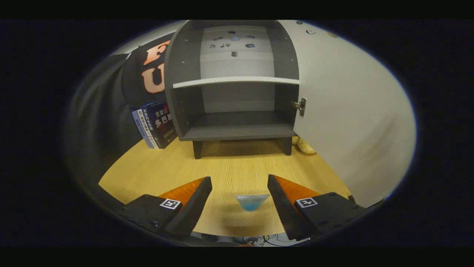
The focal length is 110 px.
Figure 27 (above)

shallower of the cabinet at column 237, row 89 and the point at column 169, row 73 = point at column 169, row 73
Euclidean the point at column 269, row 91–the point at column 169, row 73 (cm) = 41.9
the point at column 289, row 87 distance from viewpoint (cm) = 32.7
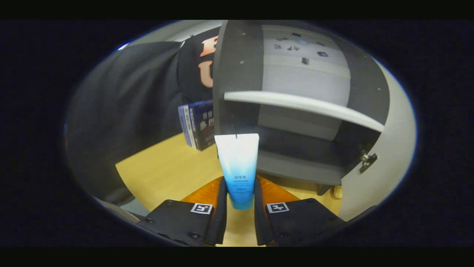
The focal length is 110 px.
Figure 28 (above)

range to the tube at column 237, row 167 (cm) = 11.4
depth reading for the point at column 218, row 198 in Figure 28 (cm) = 9.3
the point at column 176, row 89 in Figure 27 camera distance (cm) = 26.9
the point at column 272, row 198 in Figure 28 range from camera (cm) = 9.0
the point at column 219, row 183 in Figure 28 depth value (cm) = 12.7
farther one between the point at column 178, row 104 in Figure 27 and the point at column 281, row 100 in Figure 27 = point at column 281, row 100 in Figure 27
